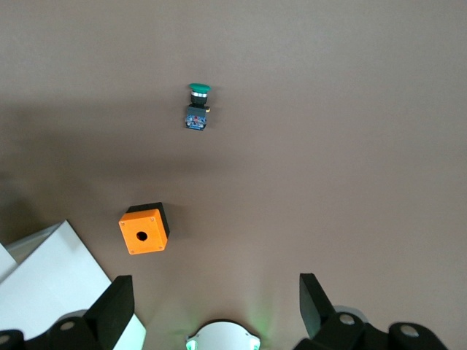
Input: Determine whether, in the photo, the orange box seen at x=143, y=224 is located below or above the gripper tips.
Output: Above
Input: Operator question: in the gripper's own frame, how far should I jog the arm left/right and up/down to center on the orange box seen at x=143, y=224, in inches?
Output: 6.4 to the left, 3.0 down
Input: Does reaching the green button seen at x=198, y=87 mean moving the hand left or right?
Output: left
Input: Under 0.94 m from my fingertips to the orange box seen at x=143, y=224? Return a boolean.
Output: True
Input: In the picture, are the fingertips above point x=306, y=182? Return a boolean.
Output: False
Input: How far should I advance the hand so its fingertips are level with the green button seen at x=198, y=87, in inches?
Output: 13.6
